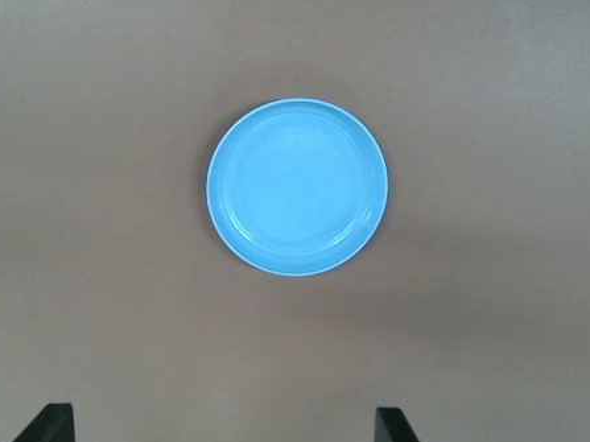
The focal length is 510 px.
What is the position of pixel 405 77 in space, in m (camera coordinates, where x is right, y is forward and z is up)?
(0.118, 0.558, 0.154)

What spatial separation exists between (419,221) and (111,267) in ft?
1.193

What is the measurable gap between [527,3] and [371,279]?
1.112 feet

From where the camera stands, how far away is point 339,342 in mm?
636

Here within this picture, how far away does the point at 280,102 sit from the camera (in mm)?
536

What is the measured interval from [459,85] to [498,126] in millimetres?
64

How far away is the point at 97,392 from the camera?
632 millimetres

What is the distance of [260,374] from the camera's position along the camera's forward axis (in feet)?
2.101

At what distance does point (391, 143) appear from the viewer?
1.886 ft

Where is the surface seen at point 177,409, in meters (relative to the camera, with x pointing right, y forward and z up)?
(-0.152, 0.647, -0.244)

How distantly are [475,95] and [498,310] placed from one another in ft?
0.857

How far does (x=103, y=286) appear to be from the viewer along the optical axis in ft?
1.955

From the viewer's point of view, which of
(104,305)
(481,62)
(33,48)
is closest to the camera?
(33,48)

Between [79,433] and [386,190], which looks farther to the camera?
[79,433]

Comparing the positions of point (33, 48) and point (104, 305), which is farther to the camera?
point (104, 305)

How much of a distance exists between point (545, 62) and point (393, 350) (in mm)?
371

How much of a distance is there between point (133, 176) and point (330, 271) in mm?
252

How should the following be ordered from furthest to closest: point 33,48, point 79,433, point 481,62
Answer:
1. point 79,433
2. point 481,62
3. point 33,48

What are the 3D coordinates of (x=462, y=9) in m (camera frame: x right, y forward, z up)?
(0.174, 0.545, 0.220)

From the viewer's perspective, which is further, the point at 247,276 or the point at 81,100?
the point at 247,276

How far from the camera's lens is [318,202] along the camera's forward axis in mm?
580

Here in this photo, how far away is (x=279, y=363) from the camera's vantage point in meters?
0.639

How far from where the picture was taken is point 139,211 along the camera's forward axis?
1.887ft
